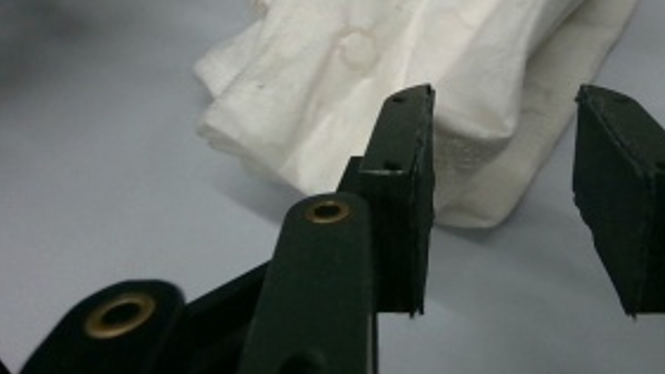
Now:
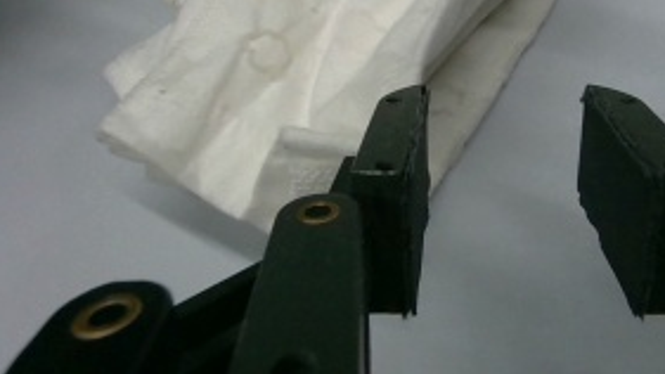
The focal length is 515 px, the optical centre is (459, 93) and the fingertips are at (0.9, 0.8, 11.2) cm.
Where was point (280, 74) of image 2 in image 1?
[370, 71]
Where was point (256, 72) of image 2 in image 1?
[348, 68]
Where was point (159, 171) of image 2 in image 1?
[259, 165]
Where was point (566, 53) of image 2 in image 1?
[653, 52]
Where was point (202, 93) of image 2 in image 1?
[298, 88]
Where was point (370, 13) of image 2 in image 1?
[456, 10]
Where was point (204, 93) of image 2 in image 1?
[300, 88]
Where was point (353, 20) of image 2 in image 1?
[440, 17]
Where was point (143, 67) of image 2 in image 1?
[234, 64]
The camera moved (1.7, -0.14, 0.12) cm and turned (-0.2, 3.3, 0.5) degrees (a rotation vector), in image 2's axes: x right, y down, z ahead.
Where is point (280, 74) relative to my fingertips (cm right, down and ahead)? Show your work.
In image 1: (370, 71)
Lens distortion: small
Without the rotation = (370, 71) rotated by (0.2, -3.3, -0.5) degrees = (339, 70)
Shift in x = 339 - 280 = 59 px
Pixels from centre = 339 - 459 = -120 px
Depth = (focal length * move right - pixels from centre * move ahead) / shift = (515 * 1.7 - (-120) * 0.12) / 59 = (875.5 - (-14.4)) / 59 = 889.9 / 59 = 15.1 cm
Right of the camera = (x - centre x) * depth / focal length = (280 - 459) * 15.1 / 515 = -5.2 cm
Down from the camera = (y - centre y) * depth / focal length = (74 - 93) * 15.1 / 515 = -0.6 cm
From the fingertips = (right, down, depth) - fingertips = (-5.2, -0.6, 15.1) - (0.9, 0.8, 11.2) = (-6.1, -1.4, 3.9) cm
Would closing now pinch that exact spot? no
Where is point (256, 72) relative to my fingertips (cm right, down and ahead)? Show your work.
In image 1: (348, 68)
Lens distortion: small
Without the rotation = (348, 68) rotated by (0.2, -3.3, -0.5) degrees = (316, 67)
Shift in x = 316 - 256 = 60 px
Pixels from centre = 316 - 459 = -143 px
Depth = (focal length * move right - pixels from centre * move ahead) / shift = (515 * 1.7 - (-143) * 0.12) / 60 = (875.5 - (-17.16)) / 60 = 892.66 / 60 = 14.9 cm
Right of the camera = (x - centre x) * depth / focal length = (256 - 459) * 14.9 / 515 = -5.9 cm
Down from the camera = (y - centre y) * depth / focal length = (72 - 93) * 14.9 / 515 = -0.6 cm
From the fingertips = (right, down, depth) - fingertips = (-5.9, -0.6, 14.9) - (0.9, 0.8, 11.2) = (-6.8, -1.4, 3.7) cm
Would closing now pinch that exact spot? no
